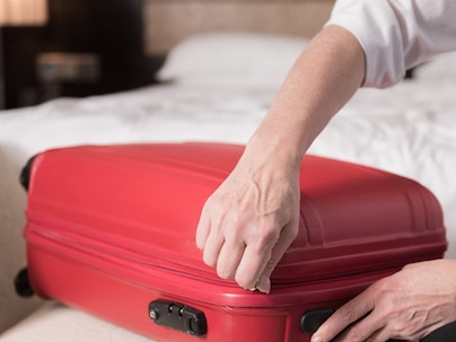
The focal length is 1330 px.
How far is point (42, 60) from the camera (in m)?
3.90
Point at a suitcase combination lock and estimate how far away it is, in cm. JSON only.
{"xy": [178, 317], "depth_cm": 145.9}
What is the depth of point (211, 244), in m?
1.35
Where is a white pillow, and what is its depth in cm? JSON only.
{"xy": [231, 59], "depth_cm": 353.4}
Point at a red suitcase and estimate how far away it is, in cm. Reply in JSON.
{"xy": [160, 265], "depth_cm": 148.8}
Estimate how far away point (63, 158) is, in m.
1.66
